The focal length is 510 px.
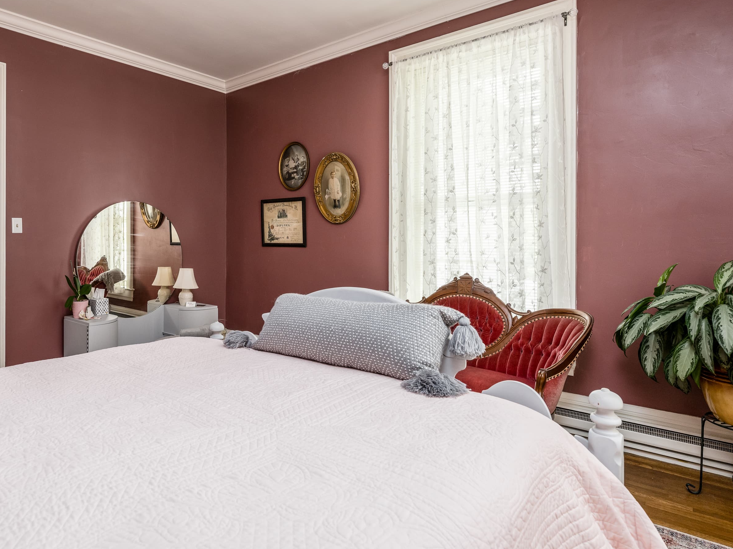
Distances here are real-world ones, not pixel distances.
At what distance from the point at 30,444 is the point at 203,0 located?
293cm

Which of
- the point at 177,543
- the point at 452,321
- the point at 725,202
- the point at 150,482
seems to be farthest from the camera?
the point at 725,202

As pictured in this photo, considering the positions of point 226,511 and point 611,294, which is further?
point 611,294

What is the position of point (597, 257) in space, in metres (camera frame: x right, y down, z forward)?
(1.26, -0.11, 3.12)

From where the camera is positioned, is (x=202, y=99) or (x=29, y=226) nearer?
(x=29, y=226)

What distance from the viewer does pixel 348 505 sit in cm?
102

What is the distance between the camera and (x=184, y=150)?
171 inches

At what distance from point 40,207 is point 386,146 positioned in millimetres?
2587

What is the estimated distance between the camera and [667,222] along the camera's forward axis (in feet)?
9.65

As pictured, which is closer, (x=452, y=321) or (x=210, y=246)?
(x=452, y=321)

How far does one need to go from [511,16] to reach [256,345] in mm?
2548

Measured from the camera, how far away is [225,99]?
15.6ft

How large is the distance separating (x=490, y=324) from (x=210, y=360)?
1.79 meters

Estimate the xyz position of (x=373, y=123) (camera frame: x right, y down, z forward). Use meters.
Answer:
(0.03, -1.16, 3.88)

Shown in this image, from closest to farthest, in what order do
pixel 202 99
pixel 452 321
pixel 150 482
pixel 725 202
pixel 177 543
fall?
pixel 177 543 → pixel 150 482 → pixel 452 321 → pixel 725 202 → pixel 202 99

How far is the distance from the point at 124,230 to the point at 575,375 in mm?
3318

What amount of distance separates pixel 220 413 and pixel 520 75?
2.75m

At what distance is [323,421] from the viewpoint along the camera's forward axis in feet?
4.87

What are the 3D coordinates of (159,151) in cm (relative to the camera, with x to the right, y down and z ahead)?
(-180, -107, 413)

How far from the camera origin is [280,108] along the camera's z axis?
4372 millimetres

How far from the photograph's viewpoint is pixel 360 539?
914mm

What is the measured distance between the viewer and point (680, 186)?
9.52 ft

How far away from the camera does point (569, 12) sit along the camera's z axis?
309 cm
